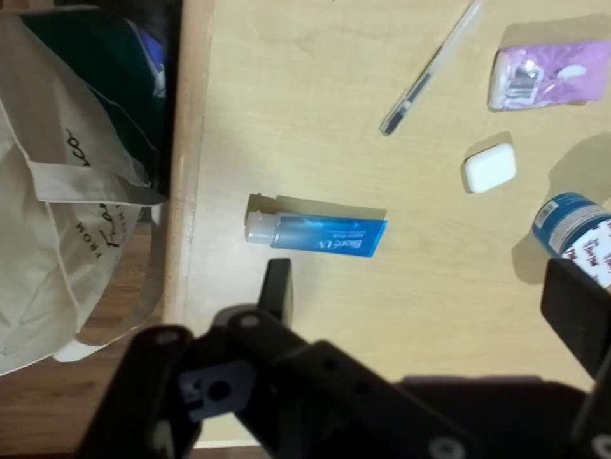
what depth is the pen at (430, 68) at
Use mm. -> 434 millimetres
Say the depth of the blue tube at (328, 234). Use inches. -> 19.4 inches
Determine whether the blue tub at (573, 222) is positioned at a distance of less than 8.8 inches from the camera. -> nope
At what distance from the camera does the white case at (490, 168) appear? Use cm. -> 47.6 centimetres
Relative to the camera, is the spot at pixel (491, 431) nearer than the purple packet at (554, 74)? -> yep
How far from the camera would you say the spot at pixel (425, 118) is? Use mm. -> 460 millimetres
